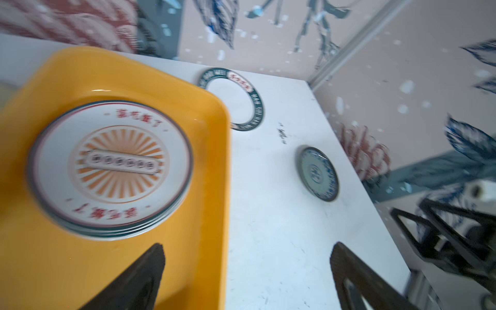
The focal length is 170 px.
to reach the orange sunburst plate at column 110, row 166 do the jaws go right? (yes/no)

No.

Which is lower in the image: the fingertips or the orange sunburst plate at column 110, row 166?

The fingertips.

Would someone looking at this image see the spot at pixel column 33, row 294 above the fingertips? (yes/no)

No.

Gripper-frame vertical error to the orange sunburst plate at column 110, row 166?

Down 0.036 m.

